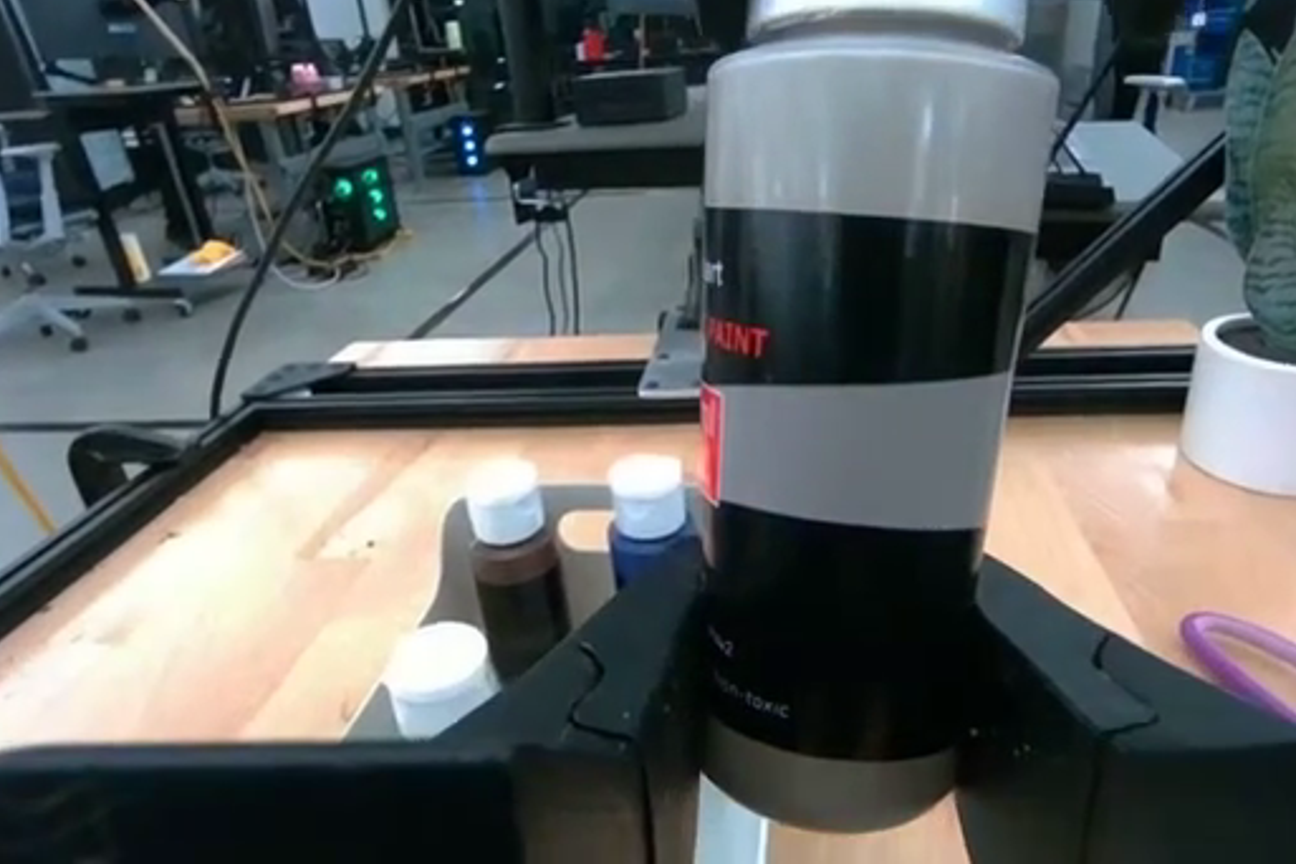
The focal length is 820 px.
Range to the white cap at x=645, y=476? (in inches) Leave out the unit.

11.8

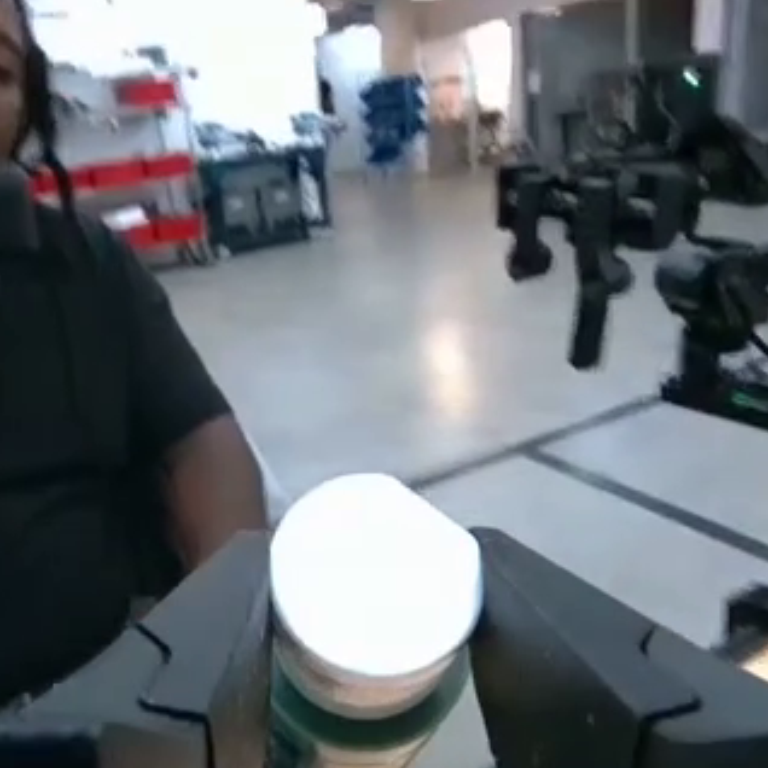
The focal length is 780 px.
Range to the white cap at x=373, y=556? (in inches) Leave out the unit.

3.9

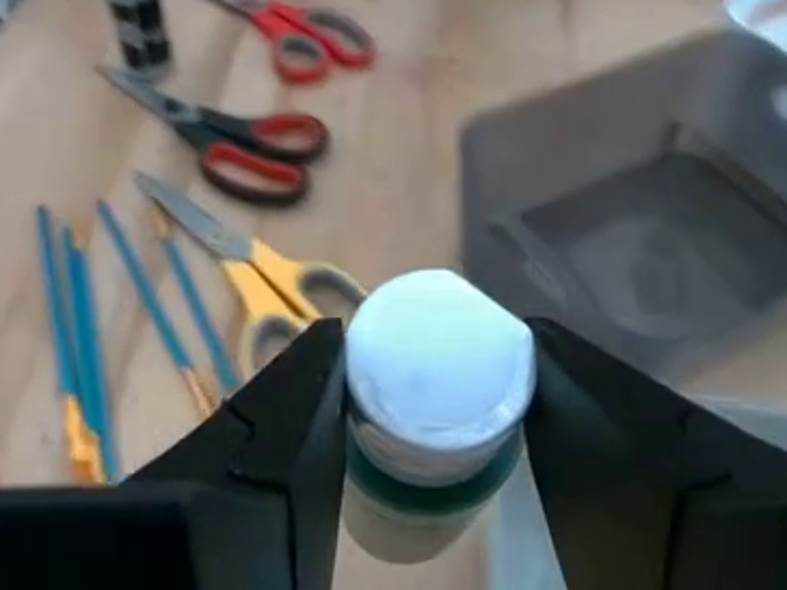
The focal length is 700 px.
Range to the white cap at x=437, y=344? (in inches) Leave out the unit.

3.9

